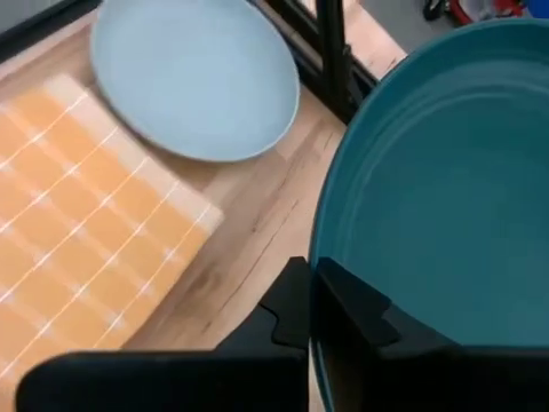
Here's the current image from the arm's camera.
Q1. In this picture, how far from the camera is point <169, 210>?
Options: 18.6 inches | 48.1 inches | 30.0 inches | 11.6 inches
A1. 11.6 inches

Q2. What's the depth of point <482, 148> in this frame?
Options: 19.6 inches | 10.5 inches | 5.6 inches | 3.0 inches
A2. 5.6 inches

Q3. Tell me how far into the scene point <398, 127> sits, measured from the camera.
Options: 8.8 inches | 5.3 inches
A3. 5.3 inches

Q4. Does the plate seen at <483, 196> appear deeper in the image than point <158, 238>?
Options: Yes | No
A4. No

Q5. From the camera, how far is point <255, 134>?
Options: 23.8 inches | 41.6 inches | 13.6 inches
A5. 13.6 inches

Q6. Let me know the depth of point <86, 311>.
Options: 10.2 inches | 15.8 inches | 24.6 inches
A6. 10.2 inches

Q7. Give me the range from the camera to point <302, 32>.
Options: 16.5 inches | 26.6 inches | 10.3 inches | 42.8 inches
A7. 16.5 inches

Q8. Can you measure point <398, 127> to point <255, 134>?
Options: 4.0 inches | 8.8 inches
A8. 8.8 inches

